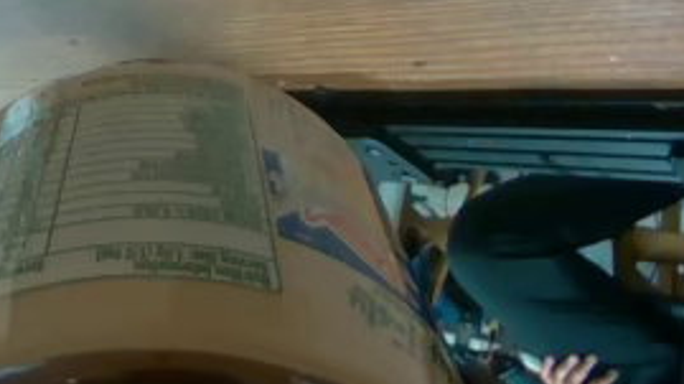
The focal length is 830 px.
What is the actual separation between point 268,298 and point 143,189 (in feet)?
0.055

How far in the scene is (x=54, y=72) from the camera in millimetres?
540

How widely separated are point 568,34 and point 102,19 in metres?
0.234

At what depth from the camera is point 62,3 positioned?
41.9cm

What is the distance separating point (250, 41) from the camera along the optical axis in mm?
411

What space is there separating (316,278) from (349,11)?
0.960ft

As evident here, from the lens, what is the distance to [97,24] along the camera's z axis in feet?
1.431

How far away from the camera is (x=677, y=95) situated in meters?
0.364

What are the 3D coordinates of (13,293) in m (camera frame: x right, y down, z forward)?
(-0.028, 0.009, 0.068)

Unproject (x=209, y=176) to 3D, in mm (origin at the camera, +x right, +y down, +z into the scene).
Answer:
(-13, -1, 81)

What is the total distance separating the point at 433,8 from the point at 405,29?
26mm

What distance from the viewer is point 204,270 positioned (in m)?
0.071

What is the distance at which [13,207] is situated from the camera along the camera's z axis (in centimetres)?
7.7

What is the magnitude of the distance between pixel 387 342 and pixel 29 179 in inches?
1.49

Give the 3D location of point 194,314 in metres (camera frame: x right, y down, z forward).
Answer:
(-0.012, 0.010, 0.067)

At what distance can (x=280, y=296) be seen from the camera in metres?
0.072

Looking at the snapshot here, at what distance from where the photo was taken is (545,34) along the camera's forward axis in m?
0.337
